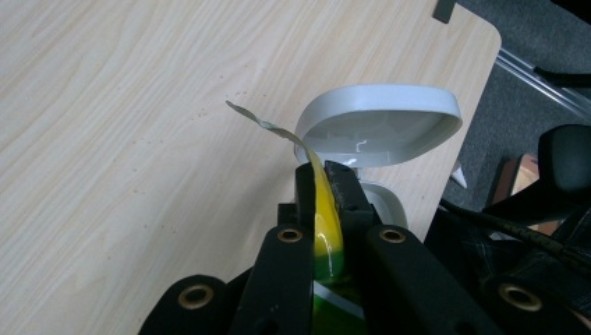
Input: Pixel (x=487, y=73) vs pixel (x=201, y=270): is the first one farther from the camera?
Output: yes
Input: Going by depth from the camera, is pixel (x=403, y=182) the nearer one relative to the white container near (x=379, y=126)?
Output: no
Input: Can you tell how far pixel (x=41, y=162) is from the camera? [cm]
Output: 26.0 cm
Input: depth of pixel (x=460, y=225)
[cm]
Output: 40.7 cm
